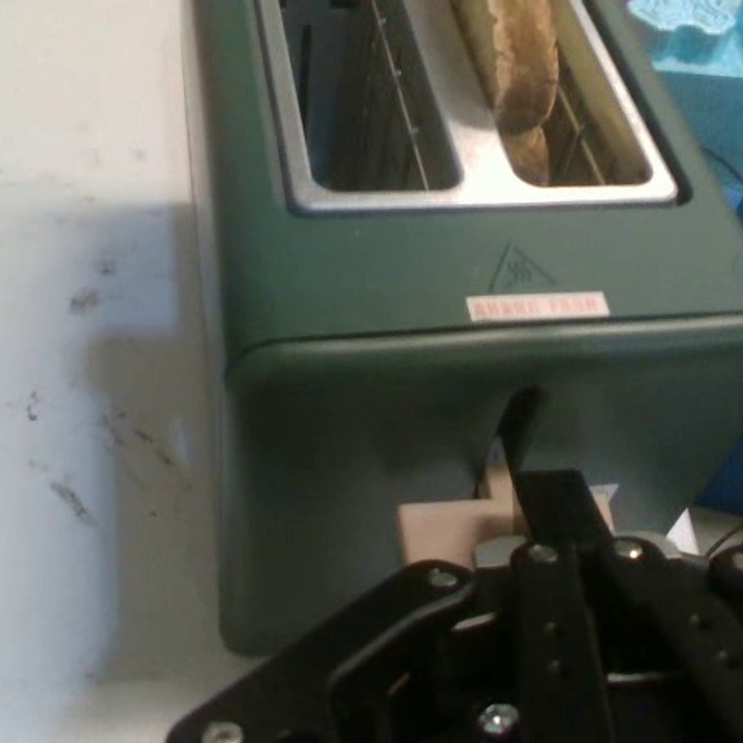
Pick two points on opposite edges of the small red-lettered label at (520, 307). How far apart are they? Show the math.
Actual span ~ 2.8 cm
Edge pixels: (468, 309), (607, 304)
Span in the image = sqrt((607 - 468)**2 + (309 - 304)**2) = 139 px
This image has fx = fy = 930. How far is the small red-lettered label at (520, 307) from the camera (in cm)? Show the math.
Depth = focal length * actual span / span in the image = 930 * 2.8 / 139 = 18.7 cm
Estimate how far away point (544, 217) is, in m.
0.195
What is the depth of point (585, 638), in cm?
11.3
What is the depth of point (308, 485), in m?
0.196
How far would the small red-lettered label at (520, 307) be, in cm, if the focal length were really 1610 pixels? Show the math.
Depth = focal length * actual span / span in the image = 1610 * 2.8 / 139 = 32.4 cm
